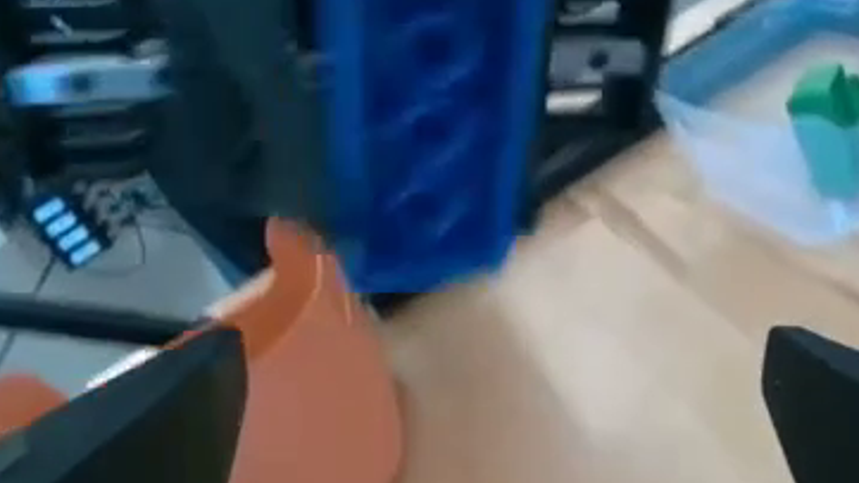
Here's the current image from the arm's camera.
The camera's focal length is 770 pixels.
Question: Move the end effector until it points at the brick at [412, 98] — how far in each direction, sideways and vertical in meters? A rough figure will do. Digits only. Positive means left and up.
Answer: [0.02, 0.03]

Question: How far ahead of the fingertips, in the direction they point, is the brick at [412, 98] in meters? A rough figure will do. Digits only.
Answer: 0.03

